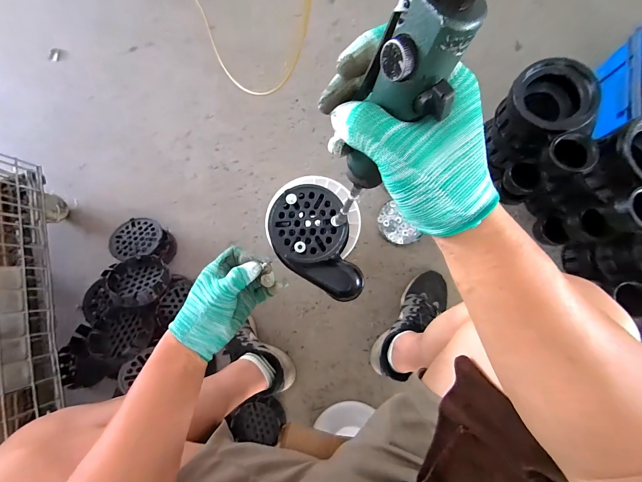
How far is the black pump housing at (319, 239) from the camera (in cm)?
49.9
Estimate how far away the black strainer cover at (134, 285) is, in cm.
68.4
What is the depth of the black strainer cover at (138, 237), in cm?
77.6
